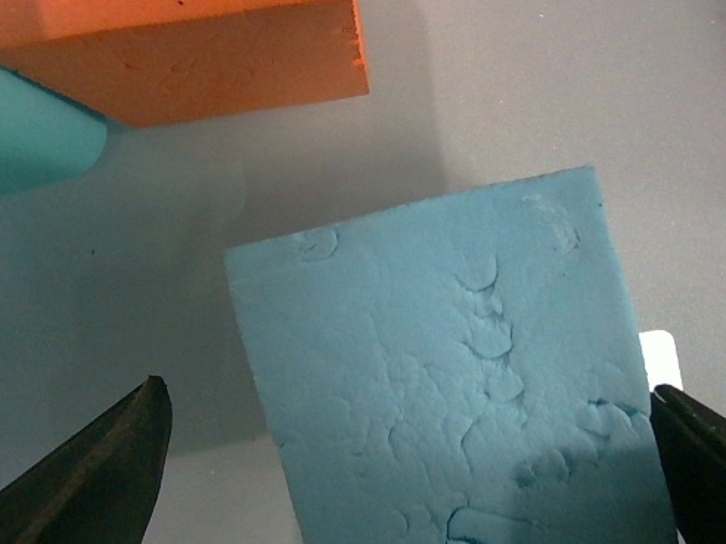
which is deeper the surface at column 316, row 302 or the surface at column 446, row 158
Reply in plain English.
Farther: the surface at column 446, row 158

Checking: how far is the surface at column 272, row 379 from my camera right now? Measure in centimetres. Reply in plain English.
Roughly 9 cm from the viewpoint.

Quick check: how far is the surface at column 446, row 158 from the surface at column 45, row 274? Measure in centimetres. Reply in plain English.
My estimate is 11 cm.

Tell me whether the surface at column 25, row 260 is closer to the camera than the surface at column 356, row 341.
No

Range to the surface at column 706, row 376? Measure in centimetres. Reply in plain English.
I'd estimate 15 cm.

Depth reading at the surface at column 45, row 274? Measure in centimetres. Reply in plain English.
Around 15 cm.

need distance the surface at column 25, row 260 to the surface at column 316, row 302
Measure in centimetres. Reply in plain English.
roughly 11 cm

